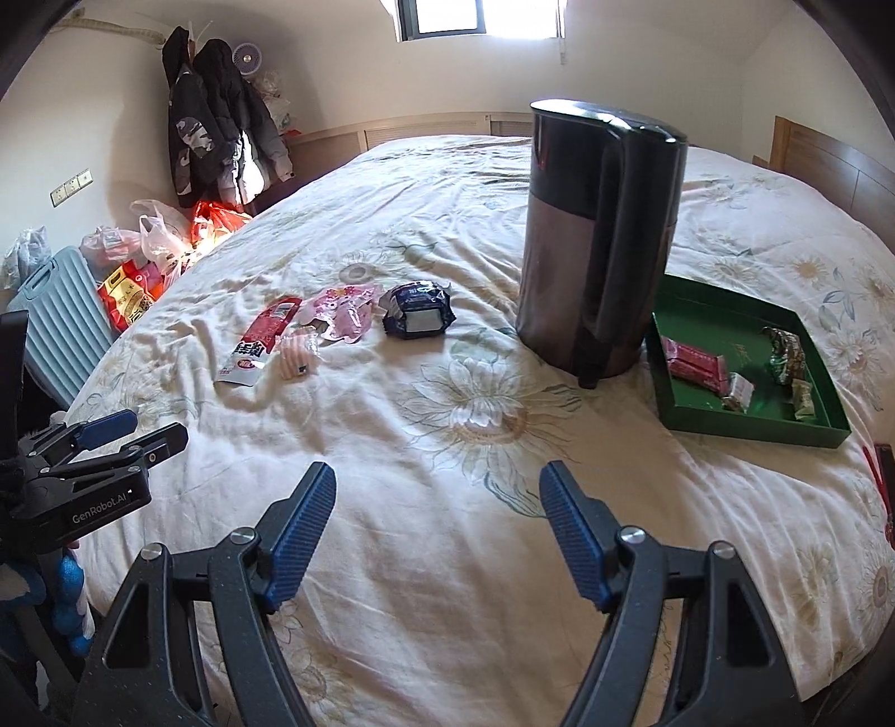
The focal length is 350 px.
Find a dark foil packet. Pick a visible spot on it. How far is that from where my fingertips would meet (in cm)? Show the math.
Where the fingertips would meet: pixel (440, 469), depth ≈ 12.9 cm
Dark foil packet: pixel (418, 308), depth ≈ 32.9 cm
Forward = object depth - fingertip depth = 32.9 - 12.9 = 20.0 cm
Right of the fingertips ≈ -2.0 cm
Down from the fingertips ≈ -10.0 cm
Total distance = sqrt(forward^2 + right^2 + down^2) = sqrt(20.0^2 + (-2.0)^2 + (-10.0)^2) = 22.4 cm
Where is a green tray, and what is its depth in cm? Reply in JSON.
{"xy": [713, 319], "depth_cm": 34.3}
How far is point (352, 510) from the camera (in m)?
0.207
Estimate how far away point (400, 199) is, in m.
0.651
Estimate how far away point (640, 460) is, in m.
0.224
